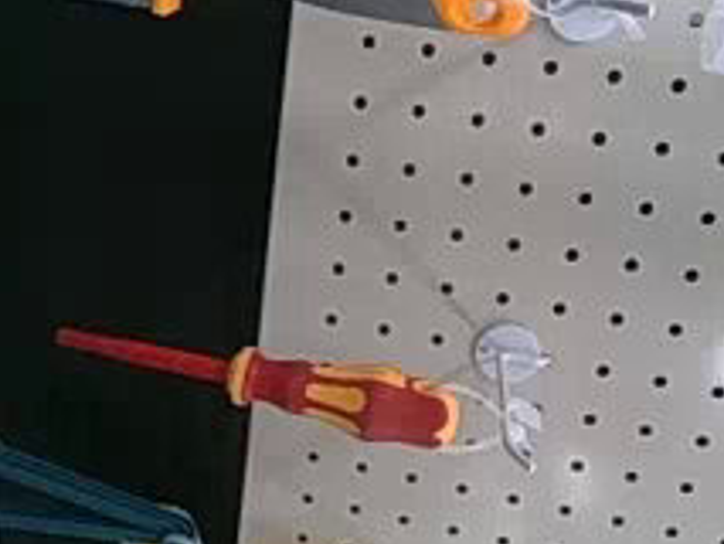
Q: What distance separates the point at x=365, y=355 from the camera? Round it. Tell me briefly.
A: Estimated at 40 cm.
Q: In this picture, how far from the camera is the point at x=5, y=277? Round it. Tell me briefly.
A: That's 44 cm.
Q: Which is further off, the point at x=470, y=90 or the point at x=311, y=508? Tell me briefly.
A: The point at x=311, y=508, by depth.
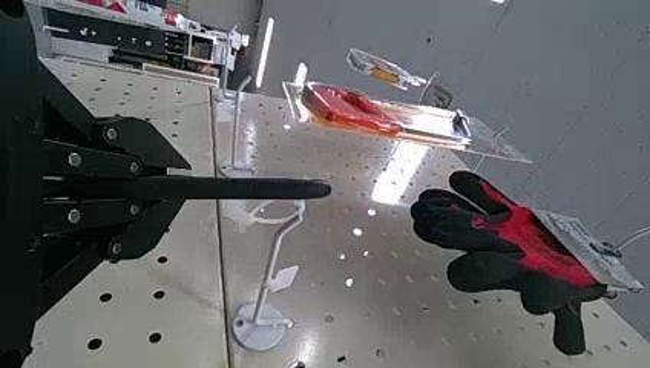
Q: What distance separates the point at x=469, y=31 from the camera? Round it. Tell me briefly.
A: Estimated at 173 cm.
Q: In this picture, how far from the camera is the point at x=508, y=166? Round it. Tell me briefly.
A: That's 155 cm.
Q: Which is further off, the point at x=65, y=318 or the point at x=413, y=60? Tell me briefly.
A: The point at x=413, y=60, by depth.
